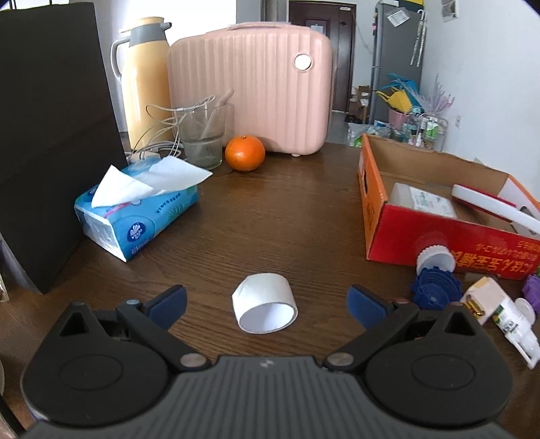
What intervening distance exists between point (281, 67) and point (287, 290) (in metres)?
0.350

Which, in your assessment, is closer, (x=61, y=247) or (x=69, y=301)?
(x=69, y=301)

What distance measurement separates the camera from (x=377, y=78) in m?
2.335

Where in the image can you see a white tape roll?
(265, 307)

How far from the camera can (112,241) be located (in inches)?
9.06

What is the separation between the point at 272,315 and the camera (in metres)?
0.191

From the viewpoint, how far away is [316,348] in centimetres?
17.6

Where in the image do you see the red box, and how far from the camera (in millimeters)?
(422, 246), 218 millimeters

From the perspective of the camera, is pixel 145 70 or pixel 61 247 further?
pixel 145 70

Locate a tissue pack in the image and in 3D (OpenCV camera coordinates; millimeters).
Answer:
(135,209), at (-140, -16, 241)

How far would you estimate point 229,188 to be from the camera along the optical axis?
369mm

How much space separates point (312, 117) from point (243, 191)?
7.01 inches

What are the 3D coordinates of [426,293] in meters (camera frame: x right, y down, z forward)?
(0.152, 0.066, 0.201)

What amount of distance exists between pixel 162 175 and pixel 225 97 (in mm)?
205

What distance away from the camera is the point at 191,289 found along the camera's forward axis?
0.728ft

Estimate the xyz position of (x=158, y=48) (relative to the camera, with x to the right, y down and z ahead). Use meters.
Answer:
(-0.234, -0.376, 0.402)

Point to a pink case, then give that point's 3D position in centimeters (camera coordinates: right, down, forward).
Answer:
[253,87], at (-2.5, -23.4, 38.7)

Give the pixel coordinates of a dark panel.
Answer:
(51, 135)

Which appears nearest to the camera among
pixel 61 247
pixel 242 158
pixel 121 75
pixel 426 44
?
pixel 61 247

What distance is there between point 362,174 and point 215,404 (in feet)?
1.166

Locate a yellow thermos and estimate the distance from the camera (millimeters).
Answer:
[145,81], 423 millimeters

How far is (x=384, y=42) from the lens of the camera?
2.045 metres

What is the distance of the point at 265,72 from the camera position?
36.3cm
